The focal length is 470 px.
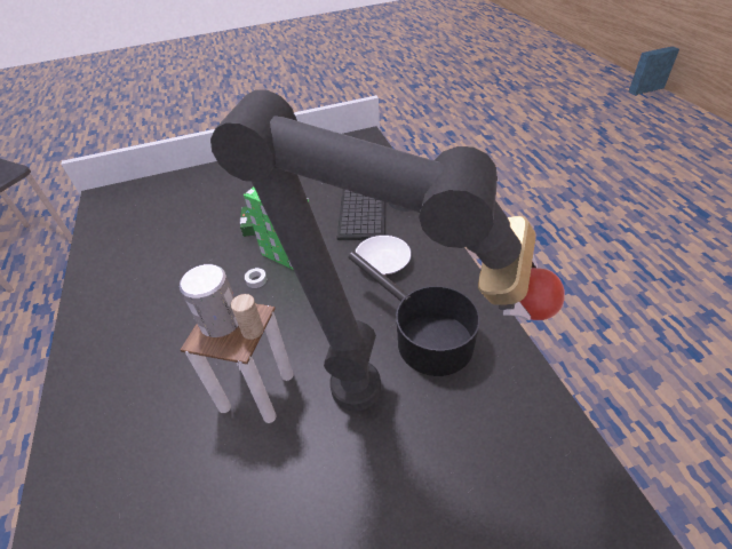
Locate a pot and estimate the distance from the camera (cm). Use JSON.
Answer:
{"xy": [431, 325], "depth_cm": 105.7}

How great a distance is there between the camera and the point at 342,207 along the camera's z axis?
1368 millimetres

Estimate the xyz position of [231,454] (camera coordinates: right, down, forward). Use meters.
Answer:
(-0.253, 0.339, 0.879)

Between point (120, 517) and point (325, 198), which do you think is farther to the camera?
point (325, 198)

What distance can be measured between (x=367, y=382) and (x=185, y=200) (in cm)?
90.8

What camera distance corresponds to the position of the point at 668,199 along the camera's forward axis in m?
2.458

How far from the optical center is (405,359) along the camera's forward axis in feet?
3.244

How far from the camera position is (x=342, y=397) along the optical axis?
0.909 metres

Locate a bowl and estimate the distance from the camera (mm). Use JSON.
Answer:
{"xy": [384, 253], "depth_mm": 1234}

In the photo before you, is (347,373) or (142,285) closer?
(347,373)

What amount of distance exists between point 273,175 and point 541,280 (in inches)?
14.72

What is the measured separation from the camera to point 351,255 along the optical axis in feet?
3.485

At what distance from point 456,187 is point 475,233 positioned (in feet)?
0.194

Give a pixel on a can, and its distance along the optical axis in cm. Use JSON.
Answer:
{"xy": [209, 300], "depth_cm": 73.7}

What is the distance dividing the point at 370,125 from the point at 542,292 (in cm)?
125.7

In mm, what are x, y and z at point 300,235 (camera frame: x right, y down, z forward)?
(-91, -54, 644)

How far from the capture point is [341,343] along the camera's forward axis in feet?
2.632

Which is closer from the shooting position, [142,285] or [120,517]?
[120,517]

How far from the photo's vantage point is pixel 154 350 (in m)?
1.062

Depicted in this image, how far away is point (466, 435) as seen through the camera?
87.6 cm
